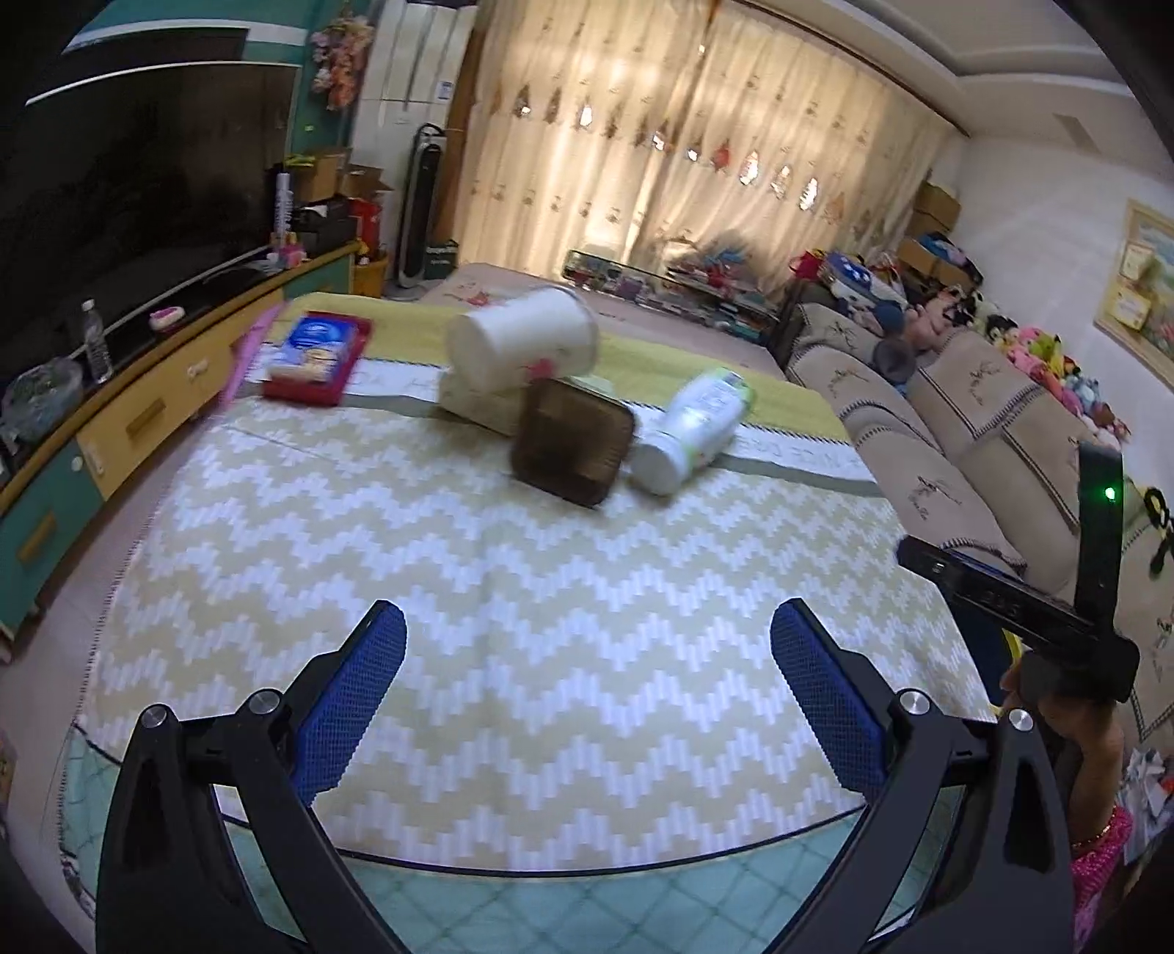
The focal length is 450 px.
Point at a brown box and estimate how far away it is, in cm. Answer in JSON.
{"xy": [572, 451], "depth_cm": 27.9}
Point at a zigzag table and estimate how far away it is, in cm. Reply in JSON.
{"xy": [513, 587], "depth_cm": 23.2}
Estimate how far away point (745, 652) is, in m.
0.237
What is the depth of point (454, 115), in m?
1.884
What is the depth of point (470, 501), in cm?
26.8
